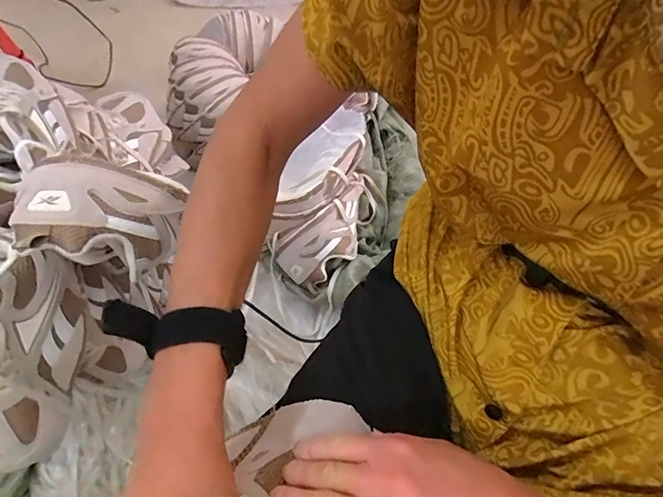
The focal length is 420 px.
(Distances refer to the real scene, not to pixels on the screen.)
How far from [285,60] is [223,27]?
0.778m

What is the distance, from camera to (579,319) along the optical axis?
27.0cm

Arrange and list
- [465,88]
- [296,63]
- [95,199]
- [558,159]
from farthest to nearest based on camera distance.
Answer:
[95,199] > [296,63] > [465,88] > [558,159]

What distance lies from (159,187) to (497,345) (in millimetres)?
316

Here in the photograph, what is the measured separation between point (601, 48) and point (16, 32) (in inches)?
54.40

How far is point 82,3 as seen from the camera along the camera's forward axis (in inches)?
50.42

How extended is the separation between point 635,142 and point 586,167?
1.06 inches

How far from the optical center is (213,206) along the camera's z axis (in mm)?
270

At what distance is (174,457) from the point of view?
210mm

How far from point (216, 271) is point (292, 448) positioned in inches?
5.21

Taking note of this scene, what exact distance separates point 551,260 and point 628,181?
0.068 m

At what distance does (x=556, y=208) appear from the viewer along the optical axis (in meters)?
0.219

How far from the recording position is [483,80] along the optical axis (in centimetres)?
21.1

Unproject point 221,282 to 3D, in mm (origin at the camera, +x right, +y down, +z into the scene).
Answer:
(-68, 21, 258)

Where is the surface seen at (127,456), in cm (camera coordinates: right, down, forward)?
(-26.5, 27.0, 54.7)

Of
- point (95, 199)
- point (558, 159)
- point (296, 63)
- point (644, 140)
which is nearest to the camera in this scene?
point (644, 140)

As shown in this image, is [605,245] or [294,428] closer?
[605,245]

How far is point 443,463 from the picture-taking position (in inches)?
9.16

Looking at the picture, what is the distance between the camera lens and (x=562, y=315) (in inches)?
10.63

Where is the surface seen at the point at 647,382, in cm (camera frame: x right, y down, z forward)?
(19.4, 8.2, 25.7)

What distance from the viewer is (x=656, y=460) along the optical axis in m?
0.256

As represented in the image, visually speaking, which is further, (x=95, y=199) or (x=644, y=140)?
(x=95, y=199)

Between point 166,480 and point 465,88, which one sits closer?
point 166,480
